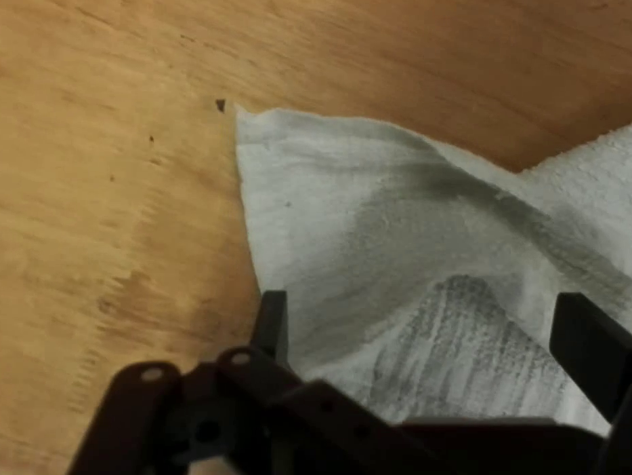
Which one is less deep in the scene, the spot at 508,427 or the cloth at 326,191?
The spot at 508,427.
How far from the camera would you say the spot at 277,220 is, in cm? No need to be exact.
18 cm.
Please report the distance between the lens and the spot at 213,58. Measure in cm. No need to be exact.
18 cm.
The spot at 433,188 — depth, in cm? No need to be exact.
18 cm.
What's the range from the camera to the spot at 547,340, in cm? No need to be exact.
18 cm.
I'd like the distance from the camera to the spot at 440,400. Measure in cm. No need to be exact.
18 cm.
